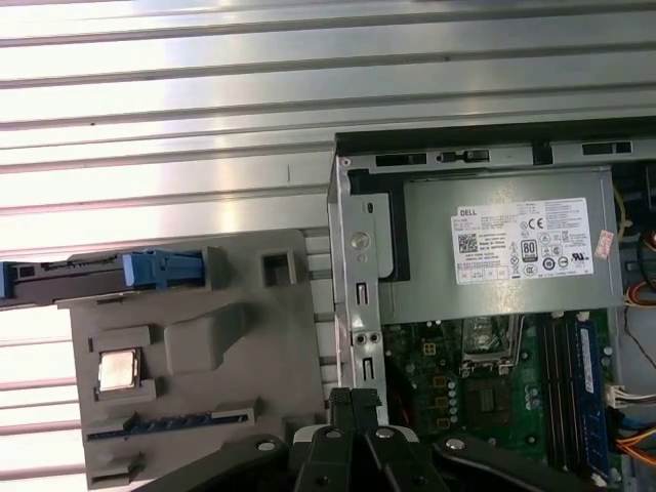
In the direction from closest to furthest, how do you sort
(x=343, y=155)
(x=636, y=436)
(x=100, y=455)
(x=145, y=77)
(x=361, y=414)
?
1. (x=361, y=414)
2. (x=343, y=155)
3. (x=636, y=436)
4. (x=100, y=455)
5. (x=145, y=77)

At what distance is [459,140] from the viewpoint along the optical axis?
0.212 m

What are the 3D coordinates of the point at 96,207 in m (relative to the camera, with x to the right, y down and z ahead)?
(-0.213, -0.040, 0.376)

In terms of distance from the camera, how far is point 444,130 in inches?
8.32

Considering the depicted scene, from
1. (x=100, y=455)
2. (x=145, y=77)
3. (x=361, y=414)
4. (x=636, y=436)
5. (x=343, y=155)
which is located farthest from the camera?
(x=145, y=77)

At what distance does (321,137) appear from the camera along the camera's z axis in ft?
1.258

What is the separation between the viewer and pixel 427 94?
1.272 ft

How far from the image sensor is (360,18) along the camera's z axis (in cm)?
38.9

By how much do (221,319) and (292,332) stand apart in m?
0.114

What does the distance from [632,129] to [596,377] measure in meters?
0.217

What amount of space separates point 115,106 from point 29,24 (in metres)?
0.114

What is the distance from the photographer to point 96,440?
1.108ft

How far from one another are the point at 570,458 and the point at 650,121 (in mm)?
290

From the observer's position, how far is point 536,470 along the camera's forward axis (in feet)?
0.323

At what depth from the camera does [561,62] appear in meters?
0.392

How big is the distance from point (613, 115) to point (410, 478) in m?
0.437

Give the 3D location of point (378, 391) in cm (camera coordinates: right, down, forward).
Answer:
(2.7, 7.1, 20.4)

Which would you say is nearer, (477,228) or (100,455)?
(477,228)

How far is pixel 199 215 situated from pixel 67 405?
211mm

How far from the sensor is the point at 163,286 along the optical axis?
250 millimetres

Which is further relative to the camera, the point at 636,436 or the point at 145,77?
the point at 145,77

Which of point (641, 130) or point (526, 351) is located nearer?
point (641, 130)

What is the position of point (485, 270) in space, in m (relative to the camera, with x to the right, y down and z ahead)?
(0.087, 0.011, 0.222)
